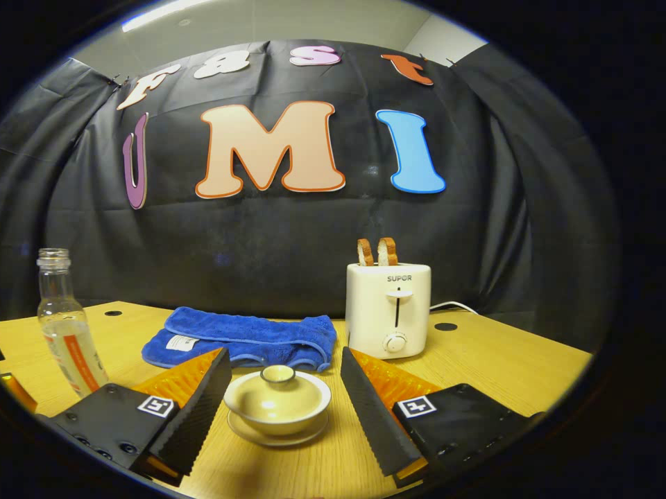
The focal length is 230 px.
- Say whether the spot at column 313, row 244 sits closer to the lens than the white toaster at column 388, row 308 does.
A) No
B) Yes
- A)
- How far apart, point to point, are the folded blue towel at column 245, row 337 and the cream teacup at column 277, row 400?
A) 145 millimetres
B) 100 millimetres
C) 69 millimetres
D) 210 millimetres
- D)
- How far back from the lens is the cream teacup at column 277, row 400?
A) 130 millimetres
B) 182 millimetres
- A)
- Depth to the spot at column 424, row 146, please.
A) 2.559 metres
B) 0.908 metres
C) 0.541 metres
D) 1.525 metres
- C)
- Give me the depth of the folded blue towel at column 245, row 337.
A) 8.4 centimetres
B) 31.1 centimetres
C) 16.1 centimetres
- B)
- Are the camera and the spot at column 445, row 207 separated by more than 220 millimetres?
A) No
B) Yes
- B)
